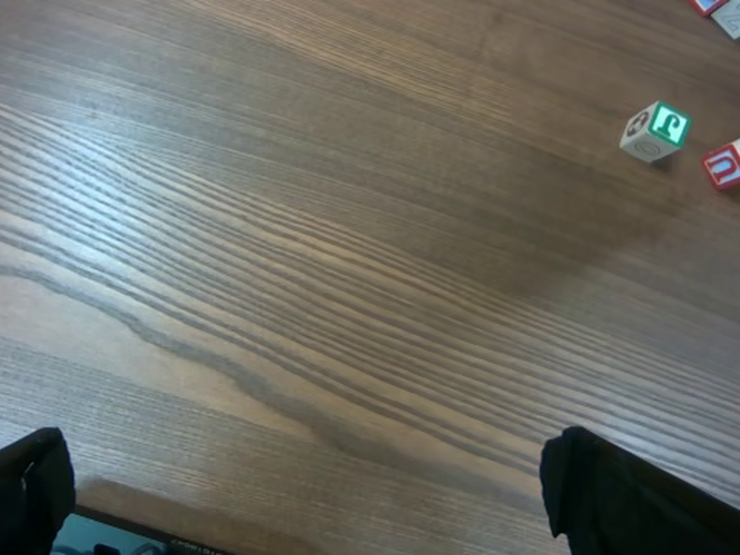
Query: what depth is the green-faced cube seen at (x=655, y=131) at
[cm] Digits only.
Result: 37.4
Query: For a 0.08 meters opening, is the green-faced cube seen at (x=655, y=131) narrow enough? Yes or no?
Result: yes
